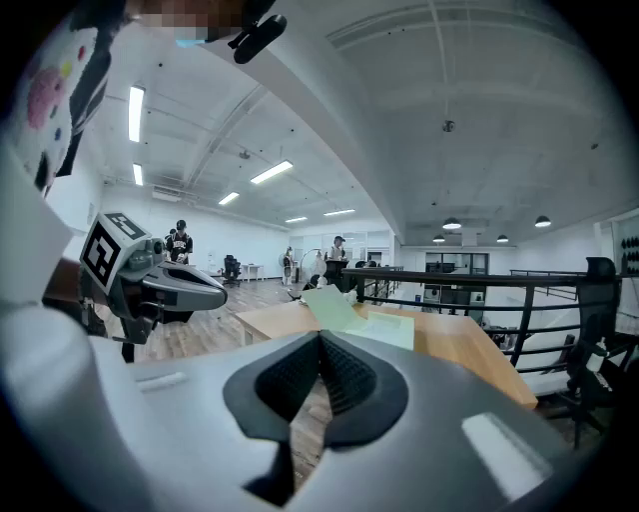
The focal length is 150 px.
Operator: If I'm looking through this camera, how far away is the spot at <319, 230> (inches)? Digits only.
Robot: 240.0
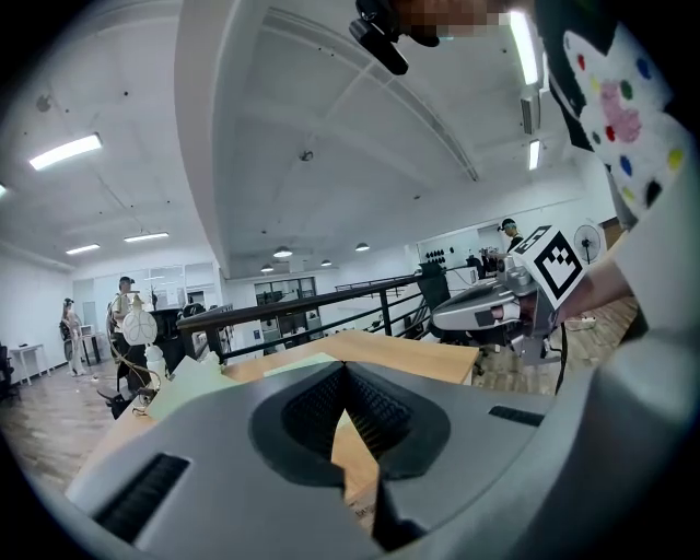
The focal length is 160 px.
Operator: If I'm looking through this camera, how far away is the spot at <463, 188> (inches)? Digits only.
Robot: 167.9
